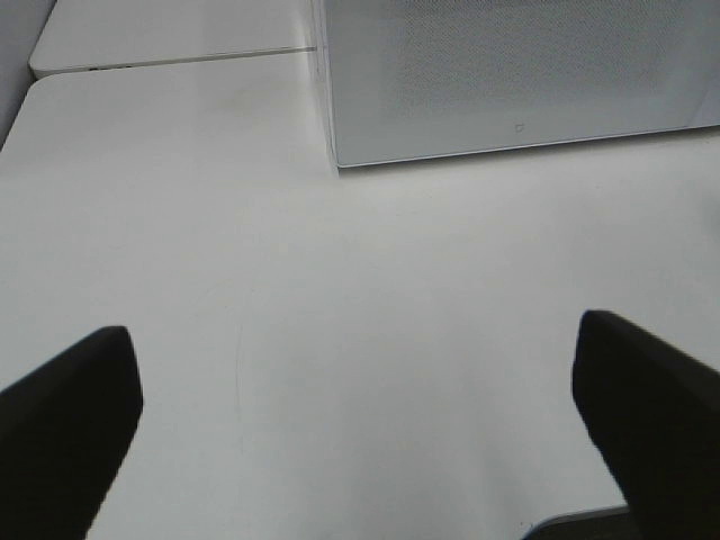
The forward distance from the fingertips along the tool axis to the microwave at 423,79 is 38.5 cm.
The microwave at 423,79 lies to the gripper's right.
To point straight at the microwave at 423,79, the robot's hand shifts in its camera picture up.
